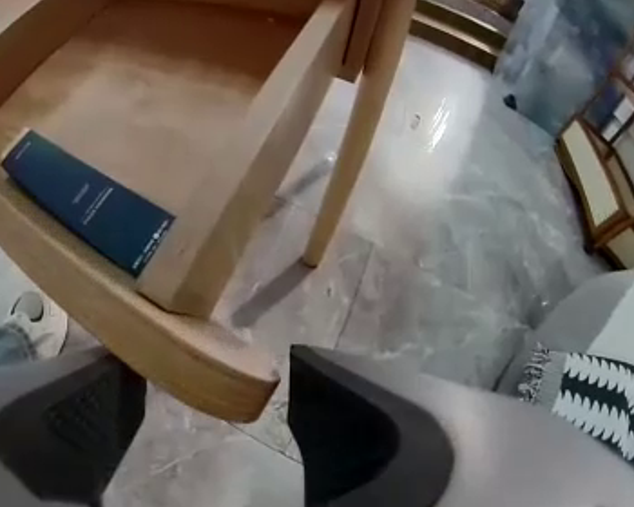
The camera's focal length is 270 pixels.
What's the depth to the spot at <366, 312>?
Looks like 489 millimetres.
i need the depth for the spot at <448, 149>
Looks like 806 millimetres.
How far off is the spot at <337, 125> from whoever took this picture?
718 millimetres, roughly.
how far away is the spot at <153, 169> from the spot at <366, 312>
Just about 426 millimetres.
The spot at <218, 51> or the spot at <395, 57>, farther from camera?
That's the spot at <395, 57>.
